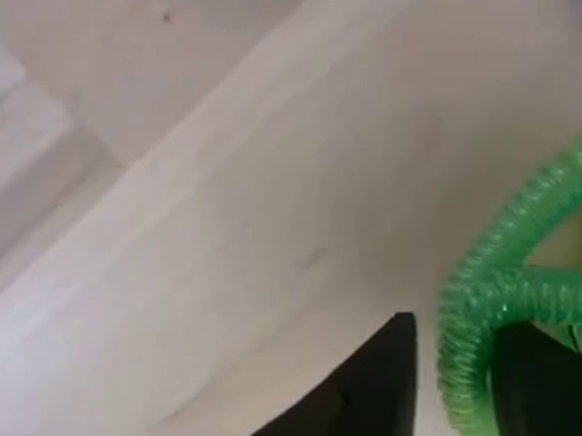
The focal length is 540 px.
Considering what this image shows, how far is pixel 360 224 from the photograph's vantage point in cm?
10.8

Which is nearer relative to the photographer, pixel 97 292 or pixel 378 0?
pixel 378 0

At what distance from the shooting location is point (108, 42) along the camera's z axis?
11.0 centimetres

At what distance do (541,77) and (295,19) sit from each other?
4.6cm

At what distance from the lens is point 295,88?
104mm

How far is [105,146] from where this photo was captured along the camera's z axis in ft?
0.381

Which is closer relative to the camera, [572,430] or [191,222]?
[572,430]

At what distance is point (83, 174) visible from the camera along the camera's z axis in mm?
119

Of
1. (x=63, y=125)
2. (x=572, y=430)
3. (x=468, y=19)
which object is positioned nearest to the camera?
(x=572, y=430)

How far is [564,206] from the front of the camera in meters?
0.087

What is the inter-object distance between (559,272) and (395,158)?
0.122ft

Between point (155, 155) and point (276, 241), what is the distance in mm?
29

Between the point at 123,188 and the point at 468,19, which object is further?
the point at 123,188

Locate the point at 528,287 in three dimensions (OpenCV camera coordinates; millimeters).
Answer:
(40, 12, 86)

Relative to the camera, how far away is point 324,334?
11.7 centimetres

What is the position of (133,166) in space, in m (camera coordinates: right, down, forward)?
(-0.031, -0.010, 0.116)

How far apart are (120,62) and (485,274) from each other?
3.12 inches

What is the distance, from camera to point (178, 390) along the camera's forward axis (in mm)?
130

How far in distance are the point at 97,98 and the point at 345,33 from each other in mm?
50

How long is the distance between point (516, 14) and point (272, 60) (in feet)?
0.147

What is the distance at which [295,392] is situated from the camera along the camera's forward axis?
0.124 metres

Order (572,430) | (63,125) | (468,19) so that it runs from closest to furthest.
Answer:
(572,430) → (468,19) → (63,125)

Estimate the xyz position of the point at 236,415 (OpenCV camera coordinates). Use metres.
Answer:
(-0.013, 0.047, 0.129)
